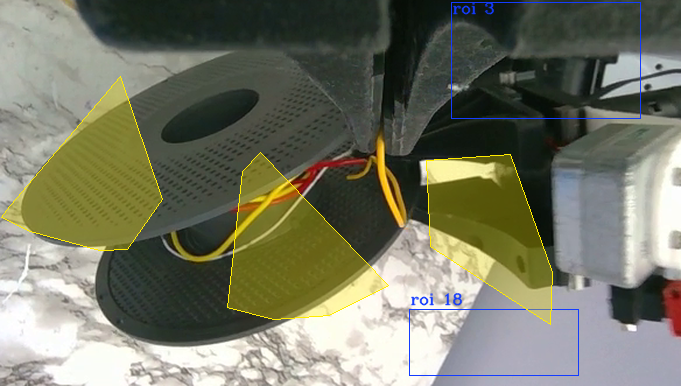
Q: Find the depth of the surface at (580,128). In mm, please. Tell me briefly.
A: Close to 194 millimeters.
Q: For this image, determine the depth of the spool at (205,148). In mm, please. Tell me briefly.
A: 230 millimeters.
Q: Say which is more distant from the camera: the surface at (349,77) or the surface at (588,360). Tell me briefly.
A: Looks like the surface at (588,360).
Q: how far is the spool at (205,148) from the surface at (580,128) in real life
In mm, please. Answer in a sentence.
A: The distance is about 158 millimeters.
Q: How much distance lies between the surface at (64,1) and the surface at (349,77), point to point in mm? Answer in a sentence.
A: It comes to 284 millimeters.
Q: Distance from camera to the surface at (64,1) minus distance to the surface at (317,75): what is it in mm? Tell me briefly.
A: by 214 millimeters
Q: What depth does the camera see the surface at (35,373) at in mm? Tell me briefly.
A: 344 millimeters from the camera.
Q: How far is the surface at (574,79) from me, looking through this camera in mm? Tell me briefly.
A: About 444 millimeters from the camera.
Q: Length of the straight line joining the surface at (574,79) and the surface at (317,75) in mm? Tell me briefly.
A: Approximately 422 millimeters.
